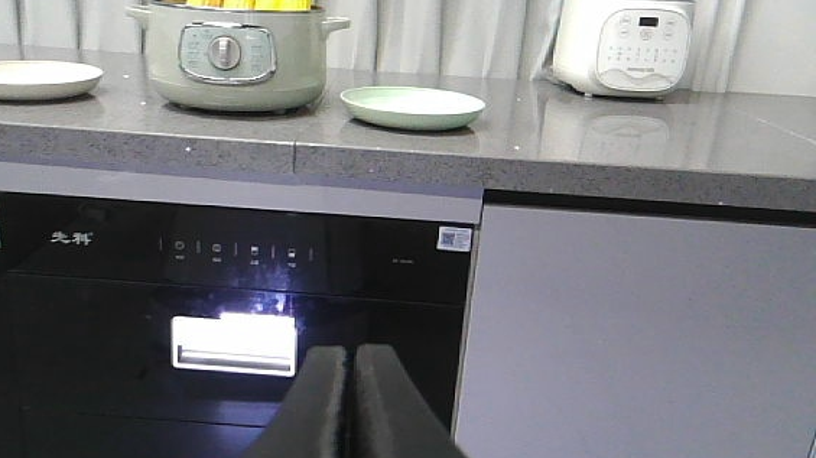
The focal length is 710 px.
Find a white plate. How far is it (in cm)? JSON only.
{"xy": [400, 98], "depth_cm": 105.5}
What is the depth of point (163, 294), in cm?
92.2
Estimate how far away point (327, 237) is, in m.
0.882
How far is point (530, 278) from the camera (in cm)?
87.9
